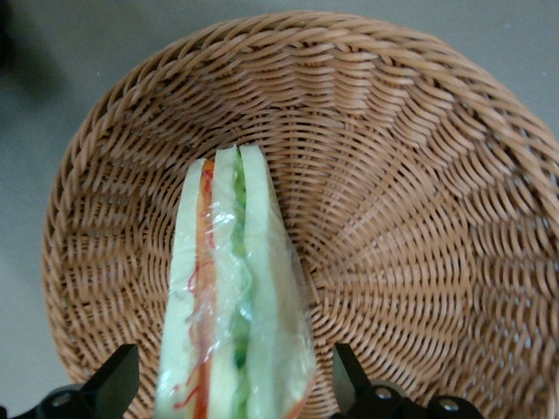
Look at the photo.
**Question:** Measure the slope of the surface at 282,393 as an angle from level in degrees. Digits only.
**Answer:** 70

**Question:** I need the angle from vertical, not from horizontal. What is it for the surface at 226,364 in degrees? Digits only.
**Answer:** 54

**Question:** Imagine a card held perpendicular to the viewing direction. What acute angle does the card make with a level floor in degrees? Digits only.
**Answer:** 15

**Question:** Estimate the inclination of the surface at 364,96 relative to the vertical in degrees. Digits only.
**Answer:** 29

